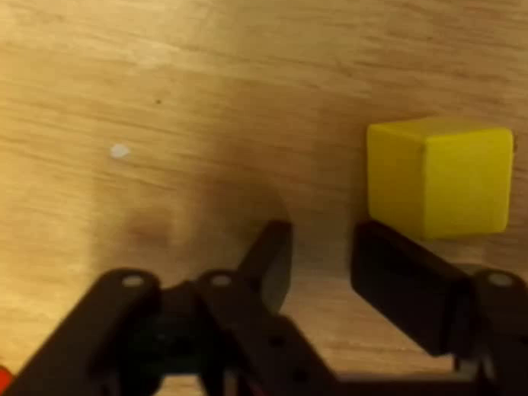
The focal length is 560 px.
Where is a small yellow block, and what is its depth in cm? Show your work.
Pixel: (440, 158)
Endpoints: (368, 178), (510, 178)
Size in the image = 510 - 368 = 142 px
Physical size: about 3.5 cm
Distance = focal length * physical size / size in the image = 560 * 3.5 / 142 = 13.8 cm
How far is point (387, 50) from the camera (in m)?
0.14
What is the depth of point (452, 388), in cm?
9.1
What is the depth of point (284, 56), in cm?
14.3
